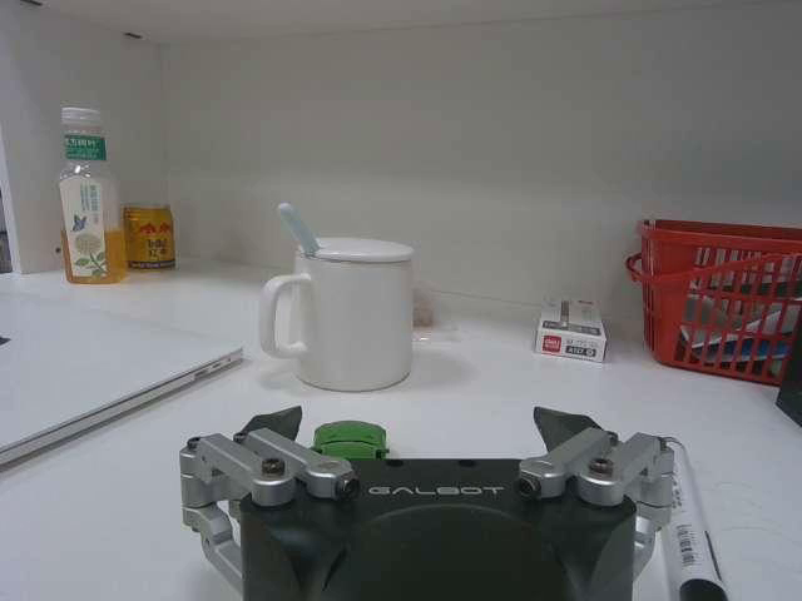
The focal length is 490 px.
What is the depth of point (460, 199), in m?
0.618
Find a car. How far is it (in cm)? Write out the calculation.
Location: (350, 438)
Opposite edges: (312, 441), (386, 441)
Size in the image = 386 - 312 = 74 px
Real size ≈ 3.7 cm
Distance = focal length × real size / size in the image = 490 × 3.7 / 74 = 24.5 cm
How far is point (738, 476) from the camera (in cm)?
26.0
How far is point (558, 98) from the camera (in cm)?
55.0
